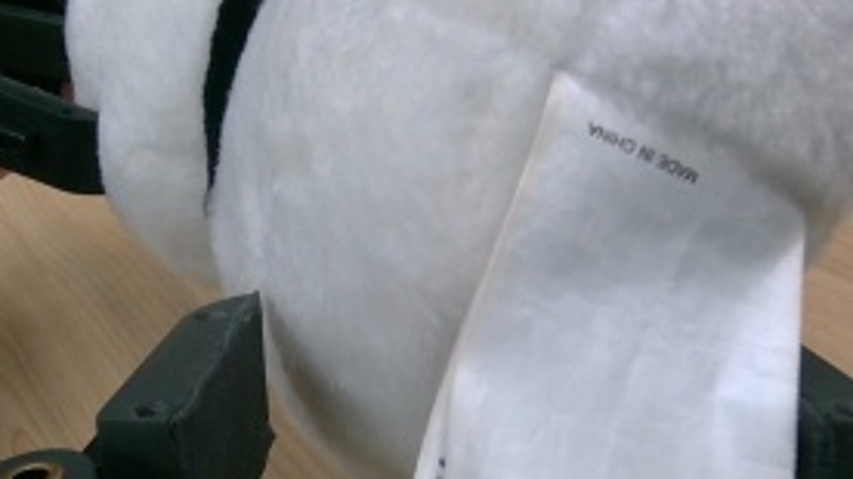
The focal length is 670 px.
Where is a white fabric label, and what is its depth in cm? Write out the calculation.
Location: (638, 394)
Endpoints: (445, 371), (797, 385)
Size in the image = √((797 - 445)² + (385 - 371)²) = 352 px
Real size ≈ 3.4 cm
Distance from the camera = focal length × real size / size in the image = 670 × 3.4 / 352 = 6.5 cm
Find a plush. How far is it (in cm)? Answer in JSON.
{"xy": [406, 162], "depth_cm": 10.0}
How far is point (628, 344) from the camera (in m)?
0.07
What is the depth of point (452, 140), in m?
0.10
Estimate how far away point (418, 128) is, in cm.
9.8
